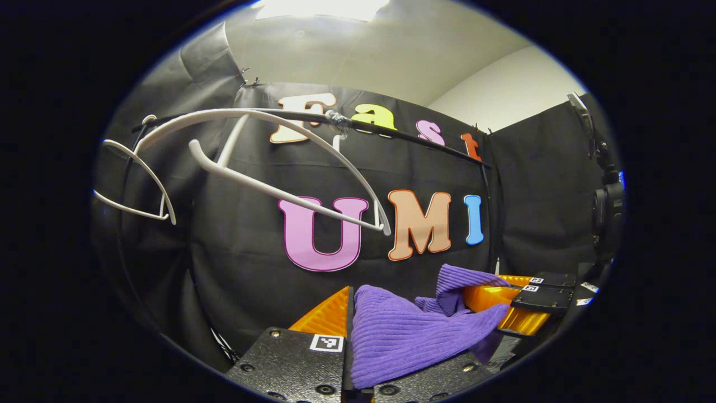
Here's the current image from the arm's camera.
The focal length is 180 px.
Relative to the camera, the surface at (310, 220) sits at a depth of 22.8 inches.
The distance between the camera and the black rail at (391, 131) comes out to 11.1 inches.
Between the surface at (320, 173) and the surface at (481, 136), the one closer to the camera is the surface at (320, 173).
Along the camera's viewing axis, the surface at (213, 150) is 17.9 inches out.
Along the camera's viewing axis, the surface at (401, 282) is 23.6 inches out.
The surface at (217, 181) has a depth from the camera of 18.7 inches.
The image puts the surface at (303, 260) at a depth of 21.3 inches.
